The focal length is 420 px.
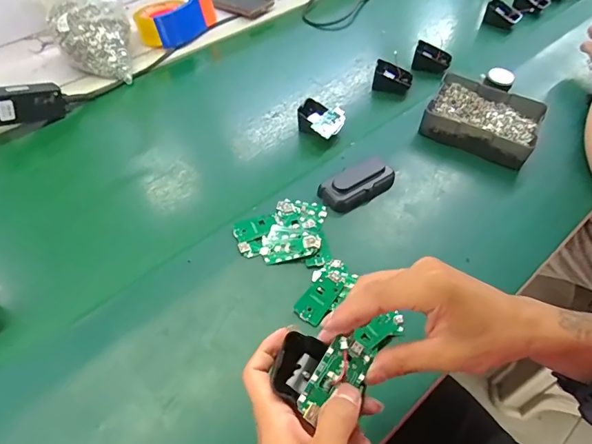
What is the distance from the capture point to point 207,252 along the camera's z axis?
505mm

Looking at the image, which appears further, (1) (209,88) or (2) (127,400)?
(1) (209,88)

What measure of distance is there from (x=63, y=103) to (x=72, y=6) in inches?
8.12

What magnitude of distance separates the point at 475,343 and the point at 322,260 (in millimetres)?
242

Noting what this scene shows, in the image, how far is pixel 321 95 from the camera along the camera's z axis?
2.355ft

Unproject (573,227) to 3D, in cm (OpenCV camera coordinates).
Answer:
(36.0, 0.7, 54.3)

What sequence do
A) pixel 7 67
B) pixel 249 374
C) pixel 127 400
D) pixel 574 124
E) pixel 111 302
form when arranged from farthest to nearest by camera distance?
1. pixel 7 67
2. pixel 574 124
3. pixel 111 302
4. pixel 127 400
5. pixel 249 374

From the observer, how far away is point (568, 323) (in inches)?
11.64

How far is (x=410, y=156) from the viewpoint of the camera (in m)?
0.634

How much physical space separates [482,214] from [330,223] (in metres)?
0.209

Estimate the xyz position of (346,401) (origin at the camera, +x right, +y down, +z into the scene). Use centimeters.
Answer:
(3.2, 11.3, 26.3)

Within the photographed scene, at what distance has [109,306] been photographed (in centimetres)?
47.1

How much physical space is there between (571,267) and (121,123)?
0.909m

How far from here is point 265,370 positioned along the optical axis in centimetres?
29.8

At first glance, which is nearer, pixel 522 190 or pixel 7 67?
pixel 522 190

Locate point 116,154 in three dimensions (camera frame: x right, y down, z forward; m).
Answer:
(-0.357, -0.133, 0.827)

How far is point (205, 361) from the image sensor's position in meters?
0.429

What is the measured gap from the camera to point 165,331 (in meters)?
0.452

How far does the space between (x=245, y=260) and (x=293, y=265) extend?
5.9 cm

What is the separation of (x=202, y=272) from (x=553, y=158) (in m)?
0.535

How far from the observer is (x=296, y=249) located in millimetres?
502

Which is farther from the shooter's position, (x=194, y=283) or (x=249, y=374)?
(x=194, y=283)

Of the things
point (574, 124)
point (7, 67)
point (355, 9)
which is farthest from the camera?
point (355, 9)
